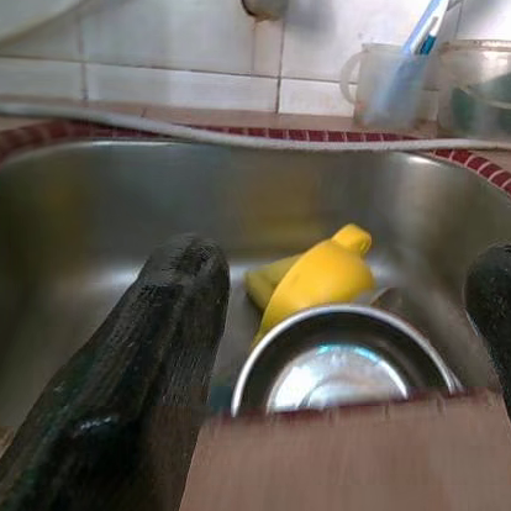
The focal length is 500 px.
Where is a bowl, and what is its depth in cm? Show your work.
Pixel: (332, 354)
Opposite edges: (243, 367), (429, 344)
Span in the image = √((429 - 243)² + (367 - 344)²) = 187 px
Real span ≈ 12.8 cm
Distance from the camera = focal length · real span / span in the image = 500 · 12.8 / 187 = 34.2 cm
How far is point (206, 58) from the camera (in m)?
0.49
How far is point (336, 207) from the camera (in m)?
0.50
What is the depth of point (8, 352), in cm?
34.1
